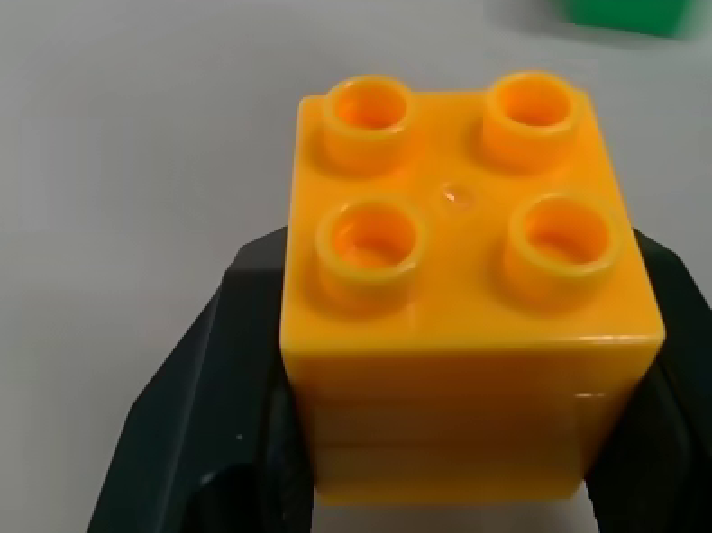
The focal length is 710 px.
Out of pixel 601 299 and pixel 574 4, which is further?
pixel 574 4

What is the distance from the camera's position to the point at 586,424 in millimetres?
71

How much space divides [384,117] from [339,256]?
0.02 meters

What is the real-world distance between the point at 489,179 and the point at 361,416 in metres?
0.03

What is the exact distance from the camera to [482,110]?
0.08 m

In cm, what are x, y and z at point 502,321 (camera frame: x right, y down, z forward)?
(1.3, 0.5, 6.3)

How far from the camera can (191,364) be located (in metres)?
0.07

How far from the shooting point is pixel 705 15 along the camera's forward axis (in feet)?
0.55

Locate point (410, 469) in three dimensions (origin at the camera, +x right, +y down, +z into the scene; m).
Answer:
(0.006, 0.021, 0.076)

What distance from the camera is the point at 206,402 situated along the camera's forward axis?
0.07 metres

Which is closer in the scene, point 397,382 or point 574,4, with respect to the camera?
point 397,382

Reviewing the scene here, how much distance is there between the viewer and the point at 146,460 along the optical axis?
0.06 metres

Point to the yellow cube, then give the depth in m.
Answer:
(467, 278), 0.066 m

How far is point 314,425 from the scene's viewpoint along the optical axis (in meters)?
0.07

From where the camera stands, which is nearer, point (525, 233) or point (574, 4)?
point (525, 233)

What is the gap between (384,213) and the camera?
0.215ft
